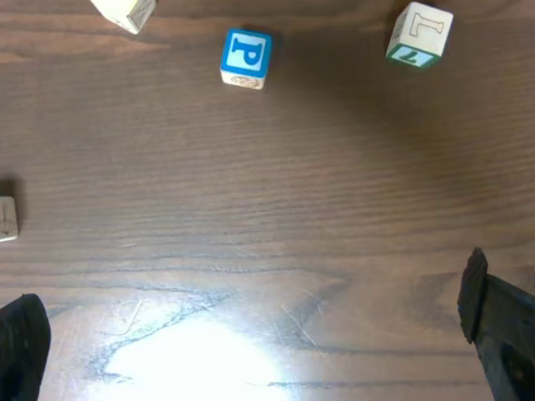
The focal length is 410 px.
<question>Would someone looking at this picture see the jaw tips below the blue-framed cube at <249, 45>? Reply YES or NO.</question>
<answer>YES.</answer>
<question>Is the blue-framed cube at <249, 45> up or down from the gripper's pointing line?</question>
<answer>Up.</answer>
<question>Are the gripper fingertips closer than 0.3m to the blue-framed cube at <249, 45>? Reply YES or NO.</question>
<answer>YES.</answer>
